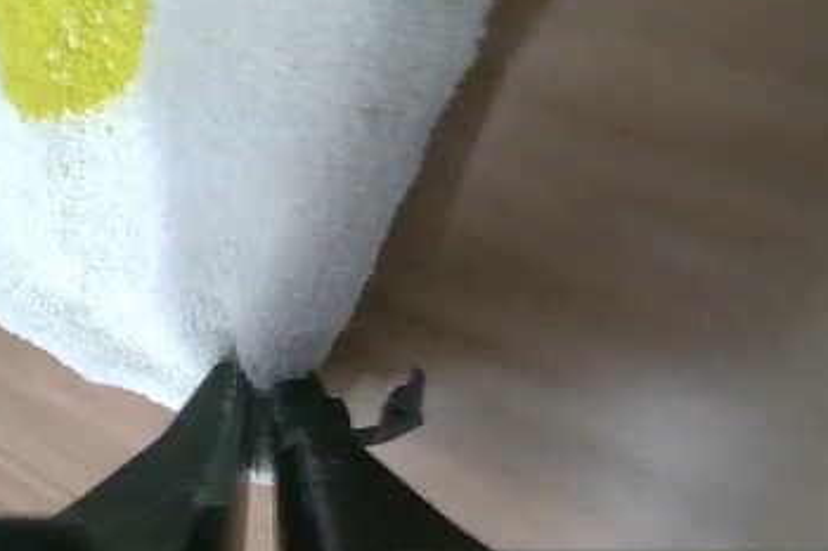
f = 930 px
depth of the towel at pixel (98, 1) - 0.121 metres
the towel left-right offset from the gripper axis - left: 0.021 metres
